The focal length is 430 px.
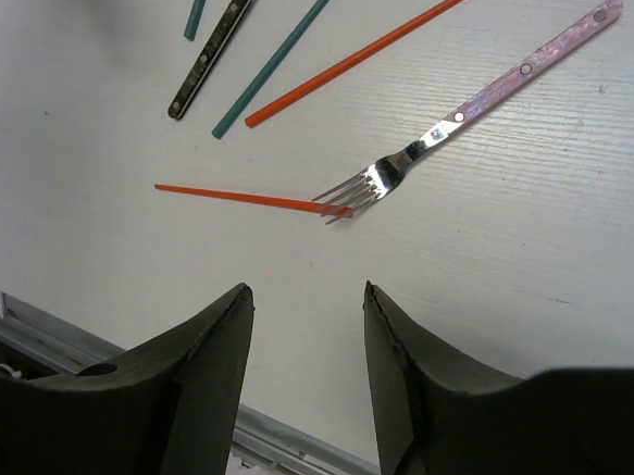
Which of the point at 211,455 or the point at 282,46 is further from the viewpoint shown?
the point at 282,46

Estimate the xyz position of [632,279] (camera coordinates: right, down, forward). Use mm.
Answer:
(185, 25, 242)

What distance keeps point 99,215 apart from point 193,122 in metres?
0.14

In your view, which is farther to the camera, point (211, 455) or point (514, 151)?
point (514, 151)

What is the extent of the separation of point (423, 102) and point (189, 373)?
0.26 meters

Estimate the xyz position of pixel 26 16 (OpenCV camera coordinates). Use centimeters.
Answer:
(-30.4, -23.1, 45.3)

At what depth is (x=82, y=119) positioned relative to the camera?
1.393ft

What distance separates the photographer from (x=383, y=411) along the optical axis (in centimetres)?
10.1

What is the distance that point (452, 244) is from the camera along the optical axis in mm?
283

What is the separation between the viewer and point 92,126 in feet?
1.37

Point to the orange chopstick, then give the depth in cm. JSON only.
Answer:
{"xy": [249, 198], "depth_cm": 34.6}

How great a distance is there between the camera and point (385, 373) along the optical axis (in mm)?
97

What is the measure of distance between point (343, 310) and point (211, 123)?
190 millimetres

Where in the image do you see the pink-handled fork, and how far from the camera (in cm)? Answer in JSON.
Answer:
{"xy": [488, 95], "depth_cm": 26.5}

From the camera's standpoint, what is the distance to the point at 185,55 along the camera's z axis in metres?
0.37

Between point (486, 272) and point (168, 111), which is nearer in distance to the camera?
point (486, 272)

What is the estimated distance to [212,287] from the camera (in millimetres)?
366

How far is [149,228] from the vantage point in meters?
0.39

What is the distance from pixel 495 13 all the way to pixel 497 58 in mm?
28
